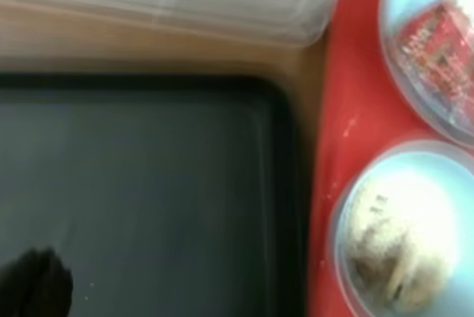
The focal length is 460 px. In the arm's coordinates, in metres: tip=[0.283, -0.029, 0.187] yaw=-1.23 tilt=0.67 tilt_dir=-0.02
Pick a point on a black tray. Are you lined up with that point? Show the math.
Black tray: at (128, 171)
Spot straight below the gripper: (198, 212)
Offset right in the picture: about -0.044 m
Offset up in the picture: about 0.024 m
Picture right, in the arm's axes = (cos(yaw), sin(yaw)) = (cos(-1.23), sin(-1.23)) = (0.334, -0.942)
Picture up, in the arm's axes = (-sin(yaw), cos(yaw)) = (0.942, 0.334)
Move = offset right * picture right + offset up * picture up = -0.044 * (0.334, -0.942) + 0.024 * (0.942, 0.334) = (0.008, 0.049) m
Goal = tip + move = (0.283, -0.029) + (0.008, 0.049) = (0.291, 0.020) m
Distance to move = sqrt(0.008^2 + 0.049^2) = 0.050 m
Lined up (within 0.02 m)? 0.050 >= 0.02, so no
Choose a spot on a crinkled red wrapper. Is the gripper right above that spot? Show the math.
Crinkled red wrapper: at (445, 59)
Spot straight below the gripper: (198, 212)
Offset right in the picture: about 0.170 m
Offset up in the picture: about 0.107 m
Picture right, in the arm's axes = (cos(yaw), sin(yaw)) = (cos(-1.23), sin(-1.23)) = (0.334, -0.942)
Picture up, in the arm's axes = (-sin(yaw), cos(yaw)) = (0.942, 0.334)
Move = offset right * picture right + offset up * picture up = 0.170 * (0.334, -0.942) + 0.107 * (0.942, 0.334) = (0.158, -0.124) m
Goal = tip + move = (0.283, -0.029) + (0.158, -0.124) = (0.441, -0.153) m
Distance to move = sqrt(0.158^2 + (-0.124)^2) = 0.201 m
Lined up (within 0.02 m)? 0.201 >= 0.02, so no
